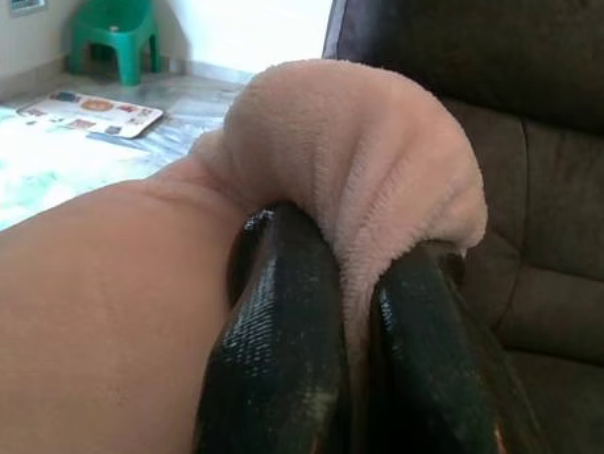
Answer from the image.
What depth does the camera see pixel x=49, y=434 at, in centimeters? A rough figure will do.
~7 cm
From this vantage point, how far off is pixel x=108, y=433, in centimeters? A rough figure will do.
~7 cm
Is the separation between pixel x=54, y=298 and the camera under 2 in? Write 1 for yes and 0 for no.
0
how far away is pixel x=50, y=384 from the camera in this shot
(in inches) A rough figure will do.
~3 in
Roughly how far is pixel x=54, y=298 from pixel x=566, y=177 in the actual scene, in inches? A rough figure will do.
~30 in
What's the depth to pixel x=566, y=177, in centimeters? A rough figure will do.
~72 cm
